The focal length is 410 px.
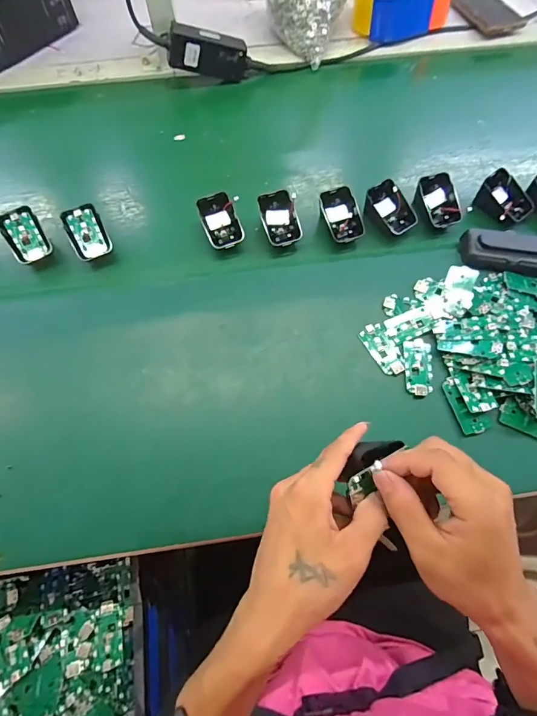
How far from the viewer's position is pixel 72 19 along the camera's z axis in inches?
27.93

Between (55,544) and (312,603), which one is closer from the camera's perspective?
(312,603)

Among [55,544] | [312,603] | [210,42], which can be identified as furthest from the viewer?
[210,42]

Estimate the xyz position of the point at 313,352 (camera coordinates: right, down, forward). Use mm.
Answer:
(52, -7, 464)

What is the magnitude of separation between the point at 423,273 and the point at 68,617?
0.573 metres

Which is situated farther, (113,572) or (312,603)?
(113,572)

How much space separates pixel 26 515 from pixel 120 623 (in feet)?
0.544

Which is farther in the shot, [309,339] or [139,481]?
[309,339]

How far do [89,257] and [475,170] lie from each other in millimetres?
548

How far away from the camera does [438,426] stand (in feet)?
1.442

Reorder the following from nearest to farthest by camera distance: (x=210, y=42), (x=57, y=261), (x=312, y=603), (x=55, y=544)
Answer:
(x=312, y=603)
(x=55, y=544)
(x=57, y=261)
(x=210, y=42)

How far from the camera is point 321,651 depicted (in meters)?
0.445

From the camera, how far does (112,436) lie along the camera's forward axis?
426 millimetres

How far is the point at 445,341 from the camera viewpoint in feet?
1.509

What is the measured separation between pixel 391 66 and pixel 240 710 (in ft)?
3.085

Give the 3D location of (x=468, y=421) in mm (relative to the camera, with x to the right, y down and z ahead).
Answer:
(214, 68, 434)

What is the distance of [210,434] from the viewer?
1.402 ft

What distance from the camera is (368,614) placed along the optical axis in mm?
608

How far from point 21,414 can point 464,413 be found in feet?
1.547

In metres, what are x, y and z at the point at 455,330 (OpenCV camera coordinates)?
(0.214, -0.031, 0.464)

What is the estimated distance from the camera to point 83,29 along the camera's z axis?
0.713 meters

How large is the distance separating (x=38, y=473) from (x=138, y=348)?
163mm

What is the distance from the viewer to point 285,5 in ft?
2.092
